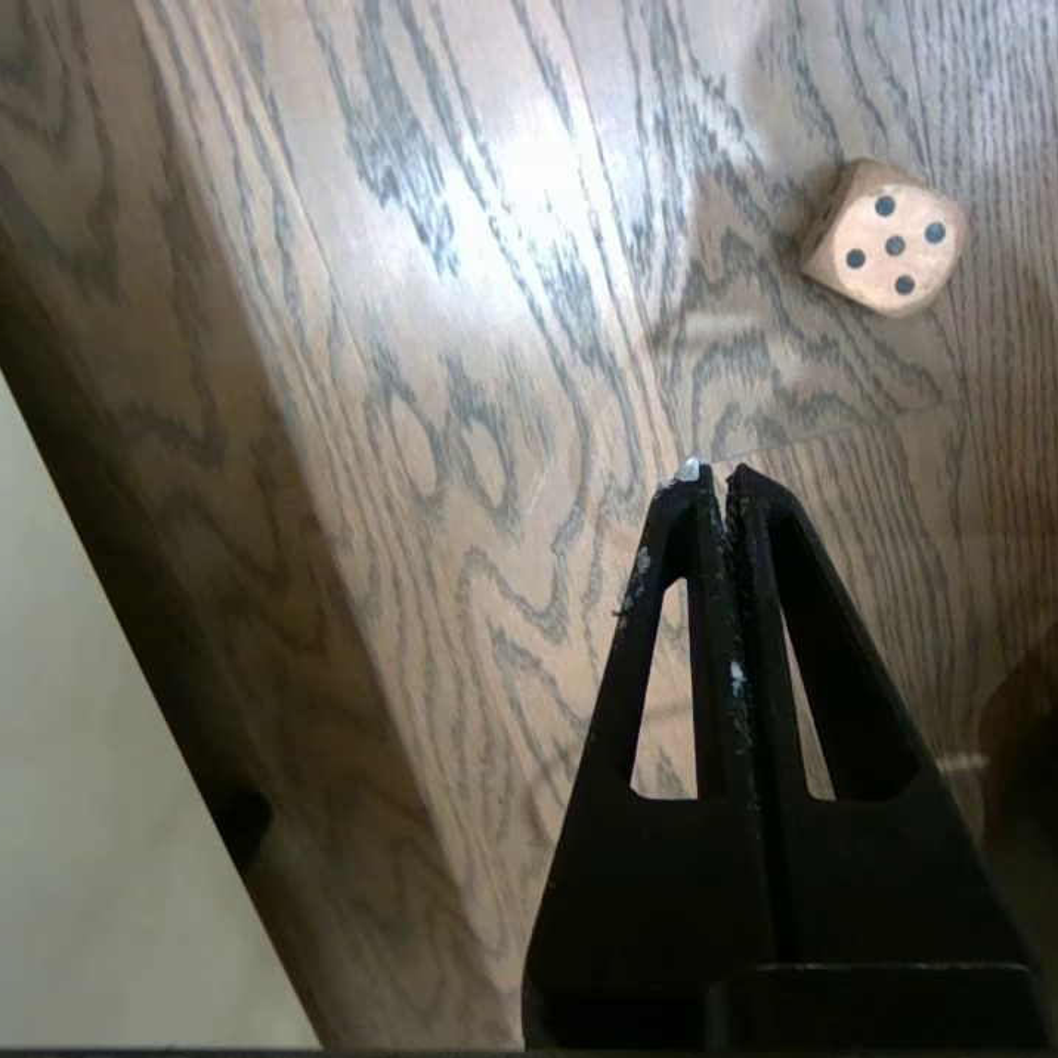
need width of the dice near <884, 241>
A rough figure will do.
My estimate is 5 centimetres.
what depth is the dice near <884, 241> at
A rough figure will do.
It's 36 centimetres away.
